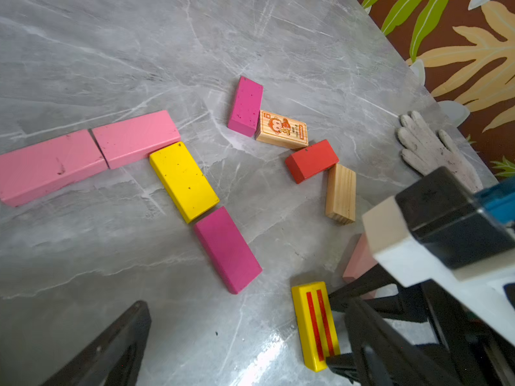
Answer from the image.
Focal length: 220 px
- Please report the left/right offset of the yellow block seen at (183, 180) from the gripper. Reply in plain English.
- For the yellow block seen at (183, 180): 0.052 metres left.
- Please report the left/right offset of the magenta block seen at (226, 248) from the gripper. Reply in plain English.
- For the magenta block seen at (226, 248): 0.016 metres left.
- Should the gripper go up or down in the onboard camera view so it's aimed squarely at the yellow block seen at (183, 180)? Reply in plain English.
- It's up.
- how far till the fingertips are even with the magenta block seen at (226, 248)
Reply in plain English.
- About 0.072 metres, forward only.
- Tell me how much farther the gripper must advance to line up with the yellow block seen at (183, 180). Reply in plain English.
- Roughly 0.099 metres.
